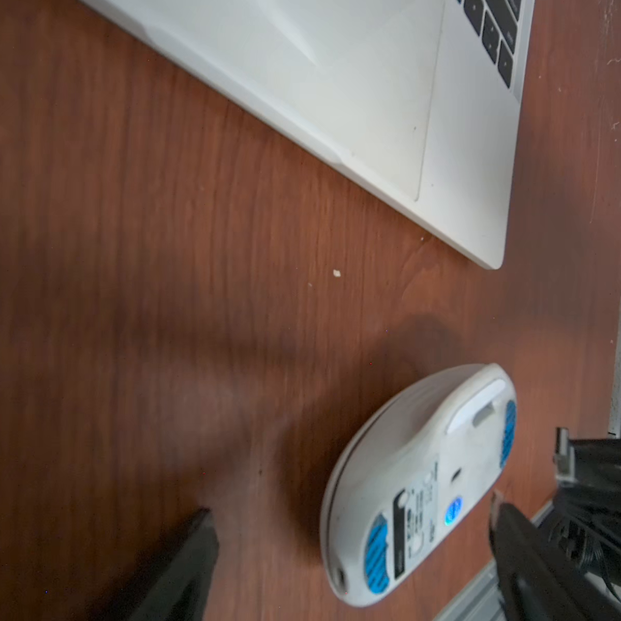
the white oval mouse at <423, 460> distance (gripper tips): 0.03 meters
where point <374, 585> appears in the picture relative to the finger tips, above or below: below
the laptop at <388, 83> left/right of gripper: right
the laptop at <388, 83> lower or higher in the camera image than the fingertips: higher
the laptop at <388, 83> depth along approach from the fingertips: 0.09 meters
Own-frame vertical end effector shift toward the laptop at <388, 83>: up
